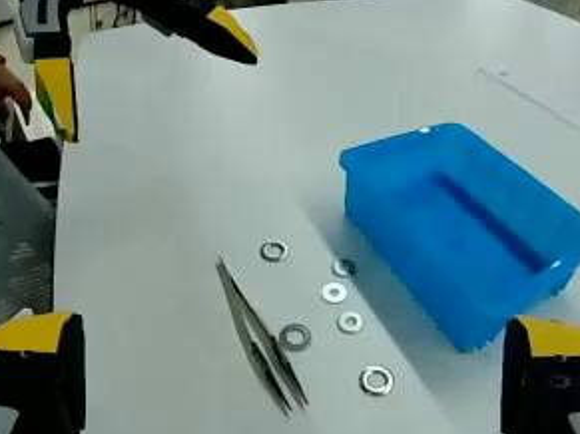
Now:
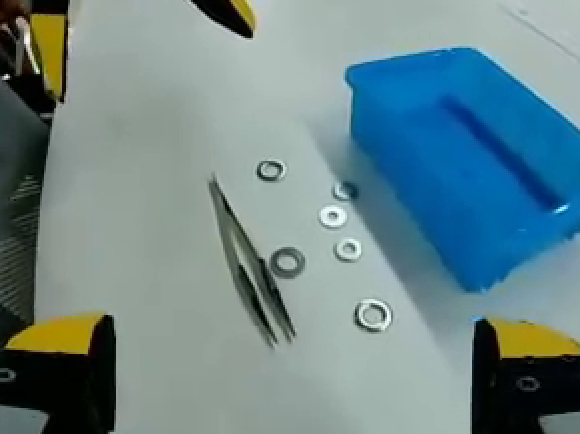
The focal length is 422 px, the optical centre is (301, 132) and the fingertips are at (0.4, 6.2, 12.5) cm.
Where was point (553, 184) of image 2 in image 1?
[537, 247]
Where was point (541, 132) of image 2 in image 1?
[524, 200]
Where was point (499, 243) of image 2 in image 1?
[488, 307]
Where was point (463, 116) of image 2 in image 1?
[450, 189]
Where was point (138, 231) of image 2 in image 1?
[150, 307]
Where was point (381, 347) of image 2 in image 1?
[386, 408]
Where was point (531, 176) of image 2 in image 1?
[516, 241]
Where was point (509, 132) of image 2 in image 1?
[494, 201]
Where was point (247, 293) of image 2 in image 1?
[261, 367]
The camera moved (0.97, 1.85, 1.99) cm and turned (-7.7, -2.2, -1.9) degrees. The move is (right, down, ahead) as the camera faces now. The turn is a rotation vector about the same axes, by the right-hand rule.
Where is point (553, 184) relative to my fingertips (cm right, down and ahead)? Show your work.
Same point in image 1: (537, 247)
Lens distortion: too large to triangulate
Estimated depth ≈ 25.2 cm
Right of the camera ≈ 17.3 cm
Down from the camera ≈ 3.6 cm
From the fingertips = (right, down, depth) − fingertips = (17.3, 3.6, 25.2) − (0.4, 6.2, 12.5) = (16.9, -2.6, 12.7) cm
Would closing now pinch that exact spot? no
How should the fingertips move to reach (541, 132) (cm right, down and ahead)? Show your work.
Same point in image 1: (524, 200)
Lens distortion: too large to triangulate
Estimated depth ≈ 25.8 cm
Right of the camera ≈ 16.6 cm
Down from the camera ≈ 0.0 cm
From the fingertips = (right, down, depth) − fingertips = (16.6, 0.0, 25.8) − (0.4, 6.2, 12.5) = (16.2, -6.2, 13.3) cm
Would closing now pinch that exact spot? no
